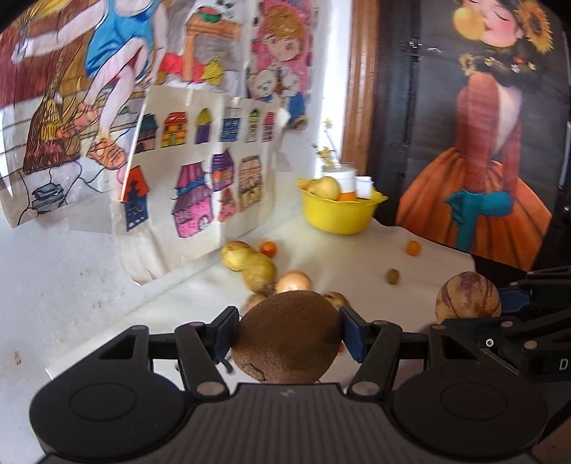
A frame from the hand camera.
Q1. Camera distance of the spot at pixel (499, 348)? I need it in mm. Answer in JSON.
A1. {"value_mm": 99}

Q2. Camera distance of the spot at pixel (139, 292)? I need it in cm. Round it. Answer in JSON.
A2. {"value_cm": 33}

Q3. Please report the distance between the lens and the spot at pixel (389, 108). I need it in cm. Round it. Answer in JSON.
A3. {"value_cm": 75}

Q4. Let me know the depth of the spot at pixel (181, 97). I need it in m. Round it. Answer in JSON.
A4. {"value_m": 0.28}

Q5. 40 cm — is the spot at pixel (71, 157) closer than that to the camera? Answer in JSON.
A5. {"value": true}

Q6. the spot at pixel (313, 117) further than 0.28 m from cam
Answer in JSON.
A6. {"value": true}

